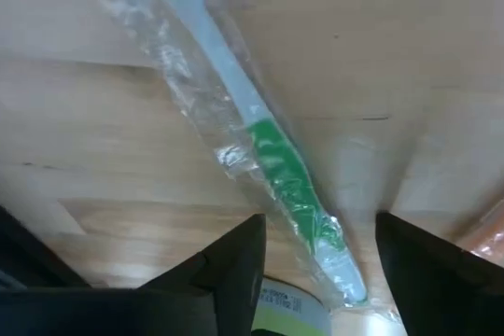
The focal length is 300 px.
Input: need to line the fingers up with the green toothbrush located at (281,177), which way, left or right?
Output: Left.
